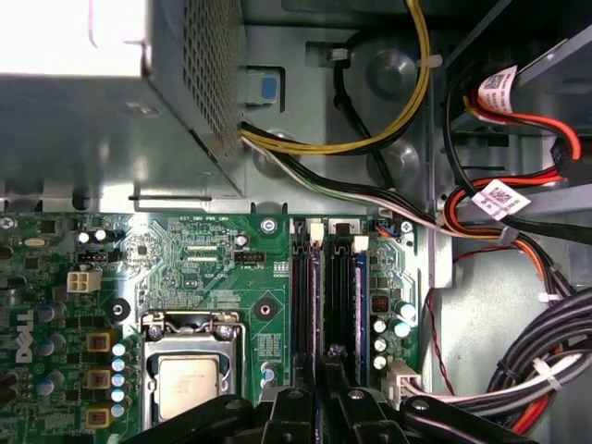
the power-supply box at (112, 38) camera depth = 5 cm
camera range to the spot at pixel (326, 162) = 20 cm
closer to camera (the spot at pixel (397, 392) vs the spot at pixel (130, 104)) = The spot at pixel (130, 104)
the spot at pixel (565, 165) vs the spot at pixel (118, 295) nearer = The spot at pixel (565, 165)
distance from camera to the spot at pixel (111, 210) = 19 cm
d(the spot at pixel (326, 162), the power-supply box at (112, 38)) = 16 cm
